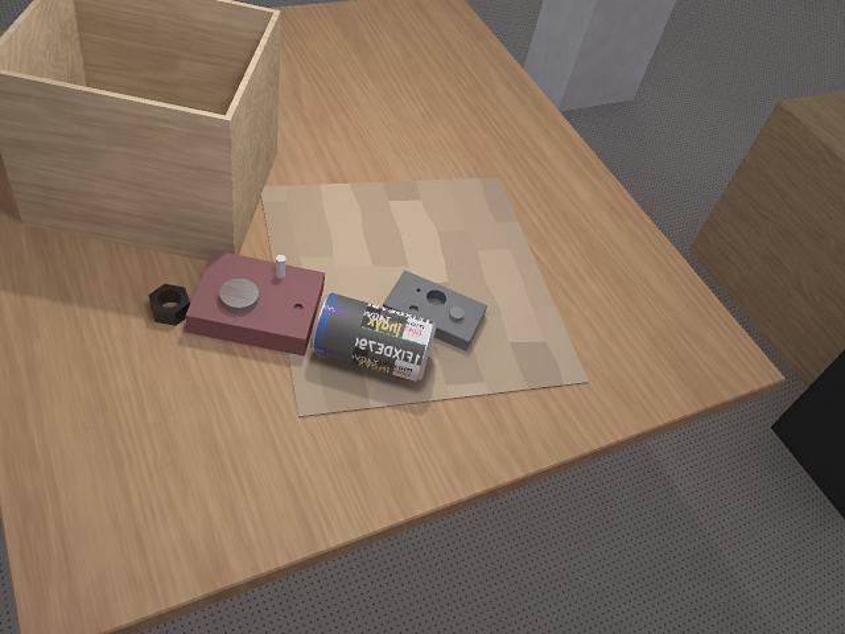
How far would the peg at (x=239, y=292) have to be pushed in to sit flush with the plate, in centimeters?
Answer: 1.1 cm
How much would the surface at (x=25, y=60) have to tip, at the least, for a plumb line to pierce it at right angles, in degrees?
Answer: 90°
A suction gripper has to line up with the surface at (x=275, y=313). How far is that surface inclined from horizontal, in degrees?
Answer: 0°
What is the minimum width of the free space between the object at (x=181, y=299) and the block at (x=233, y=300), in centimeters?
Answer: 0.4 cm
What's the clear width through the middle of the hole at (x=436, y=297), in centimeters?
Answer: 2.3 cm
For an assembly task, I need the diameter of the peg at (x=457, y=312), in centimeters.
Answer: 1.7 cm
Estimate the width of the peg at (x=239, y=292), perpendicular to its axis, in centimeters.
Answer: 4.1 cm
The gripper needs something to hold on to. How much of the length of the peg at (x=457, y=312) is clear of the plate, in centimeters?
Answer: 0.7 cm
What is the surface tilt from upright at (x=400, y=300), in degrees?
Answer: 90°
